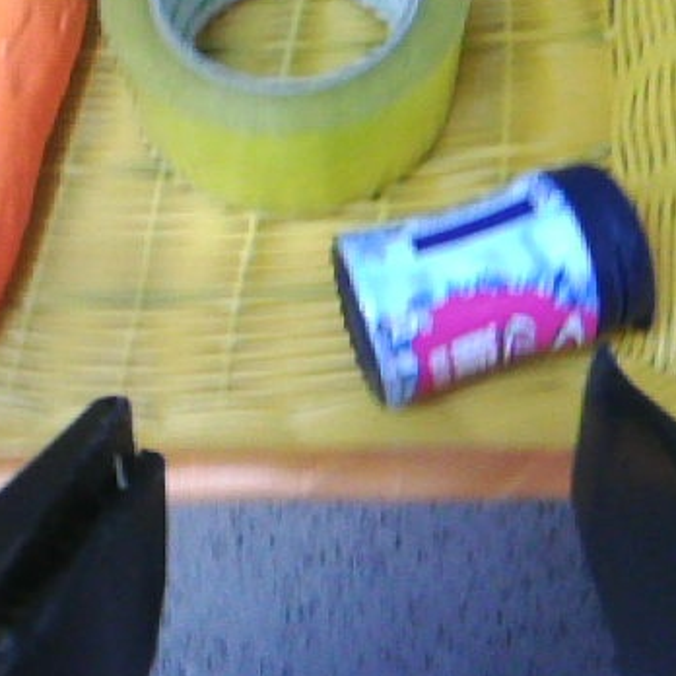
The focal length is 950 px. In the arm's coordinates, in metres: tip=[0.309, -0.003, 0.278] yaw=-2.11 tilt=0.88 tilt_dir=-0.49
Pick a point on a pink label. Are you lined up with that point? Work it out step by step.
Pink label: pixel (480, 331)
Spot straight below the gripper: (407, 620)
Gap right in the image ≈ 0.023 m
Gap up in the image ≈ 0.061 m
Image right, in the arm's axes = (cos(yaw), sin(yaw)) = (cos(-2.11), sin(-2.11)) = (-0.513, -0.858)
Image up, in the arm's axes = (-sin(yaw), cos(yaw)) = (0.858, -0.513)
Move = gap right × image right + gap up × image up = 0.023 × (-0.513, -0.858) + 0.061 × (0.858, -0.513) = (0.041, -0.051) m
New position = tip + move = (0.309, -0.003) + (0.041, -0.051) = (0.350, -0.054) m
Distance to move = √(0.041² + (-0.051)²) = 0.065 m
Lined up (within 0.02 m)? 0.065 ≥ 0.02, so no
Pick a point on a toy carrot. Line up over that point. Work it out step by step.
Toy carrot: pixel (20, 20)
Spot straight below the gripper: (407, 620)
Gap right in the image ≈ -0.112 m
Gap up in the image ≈ 0.170 m
Image right, in the arm's axes = (cos(yaw), sin(yaw)) = (cos(-2.11), sin(-2.11)) = (-0.513, -0.858)
Image up, in the arm's axes = (-sin(yaw), cos(yaw)) = (0.858, -0.513)
Move = gap right × image right + gap up × image up = -0.112 × (-0.513, -0.858) + 0.170 × (0.858, -0.513) = (0.203, 0.009) m
New position = tip + move = (0.309, -0.003) + (0.203, 0.009) = (0.512, 0.006) m
Distance to move = √(0.203² + 0.009²) = 0.203 m
Lined up already (within 0.02 m)? 0.203 ≥ 0.02, so no
